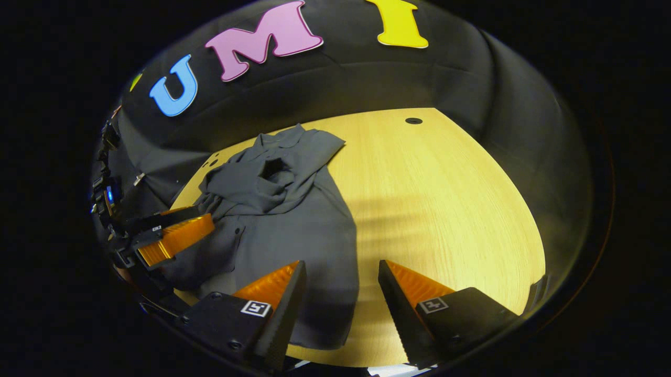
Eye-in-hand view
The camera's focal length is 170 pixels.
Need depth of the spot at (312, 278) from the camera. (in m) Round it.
That's 0.20 m.
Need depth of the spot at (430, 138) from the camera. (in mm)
370 mm, roughly.
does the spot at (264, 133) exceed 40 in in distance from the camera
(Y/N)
N
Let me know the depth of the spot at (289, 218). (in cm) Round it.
The depth is 30 cm.
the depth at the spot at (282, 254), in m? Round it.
0.24 m.
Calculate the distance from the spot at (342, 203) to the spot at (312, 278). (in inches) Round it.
6 in or so.
